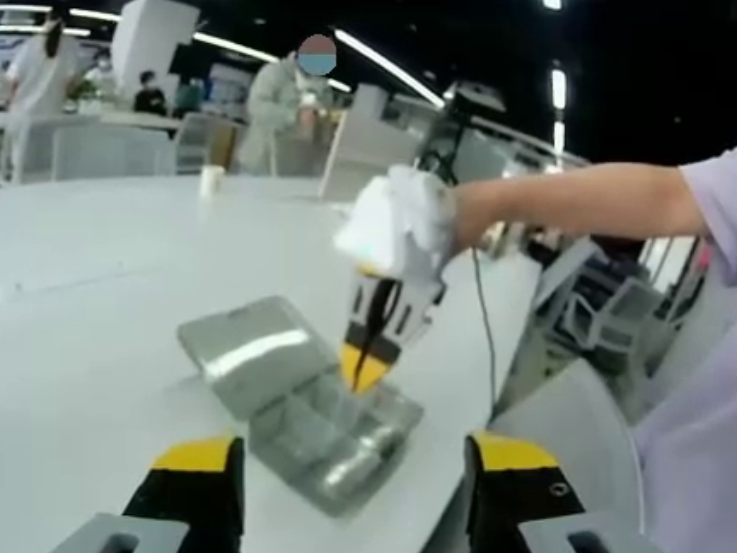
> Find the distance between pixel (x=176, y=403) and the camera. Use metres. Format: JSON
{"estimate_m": 0.325}
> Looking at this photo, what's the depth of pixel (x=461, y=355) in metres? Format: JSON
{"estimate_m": 0.630}
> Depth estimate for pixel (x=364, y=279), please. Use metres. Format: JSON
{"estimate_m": 0.306}
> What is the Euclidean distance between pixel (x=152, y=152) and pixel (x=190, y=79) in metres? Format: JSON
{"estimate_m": 2.983}
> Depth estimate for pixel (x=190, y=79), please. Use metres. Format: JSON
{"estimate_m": 3.185}
